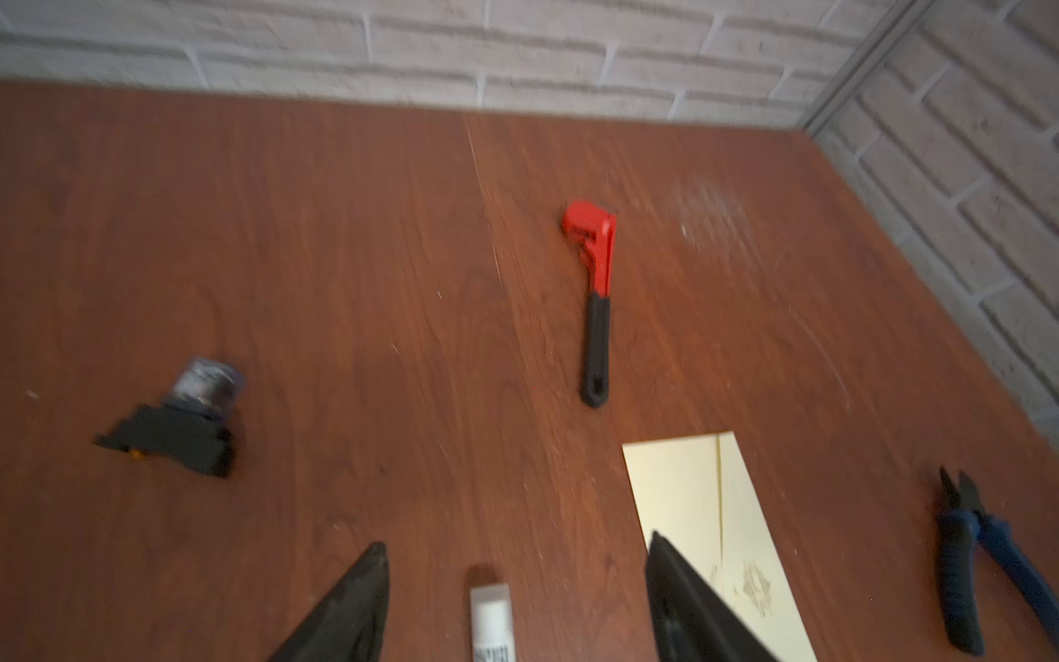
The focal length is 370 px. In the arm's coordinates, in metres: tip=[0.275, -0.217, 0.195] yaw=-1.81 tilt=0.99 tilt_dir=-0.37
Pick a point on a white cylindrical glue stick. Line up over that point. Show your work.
White cylindrical glue stick: at (491, 598)
Where the gripper would land: (459, 568)
Gap right in the picture ≈ 0.019 m
Gap up in the picture ≈ -0.016 m
Picture right, in the arm's axes = (cos(yaw), sin(yaw)) = (cos(-1.81), sin(-1.81)) = (-0.237, -0.972)
Picture up, in the arm's axes = (-sin(yaw), cos(yaw)) = (0.972, -0.237)
Move = gap right · picture right + gap up · picture up = 0.019 · (-0.237, -0.972) + (-0.016) · (0.972, -0.237) = (-0.020, -0.015) m
New position = tip + move = (0.275, -0.217) + (-0.020, -0.015) = (0.255, -0.232) m
Distance to move = √((-0.020)² + (-0.015)²) = 0.025 m
Lined up to begin with (within 0.02 m)? 0.025 ≥ 0.02, so no
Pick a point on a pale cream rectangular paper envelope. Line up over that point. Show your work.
Pale cream rectangular paper envelope: at (693, 488)
Where the gripper would land: (459, 568)
Gap right in the picture ≈ 0.191 m
Gap up in the picture ≈ 0.053 m
Picture right, in the arm's axes = (cos(yaw), sin(yaw)) = (cos(-1.81), sin(-1.81)) = (-0.237, -0.972)
Picture up, in the arm's axes = (-sin(yaw), cos(yaw)) = (0.972, -0.237)
Move = gap right · picture right + gap up · picture up = 0.191 · (-0.237, -0.972) + 0.053 · (0.972, -0.237) = (0.006, -0.198) m
New position = tip + move = (0.275, -0.217) + (0.006, -0.198) = (0.281, -0.415) m
Distance to move = √(0.006² + (-0.198)²) = 0.198 m
Lined up to begin with (within 0.02 m)? 0.198 ≥ 0.02, so no
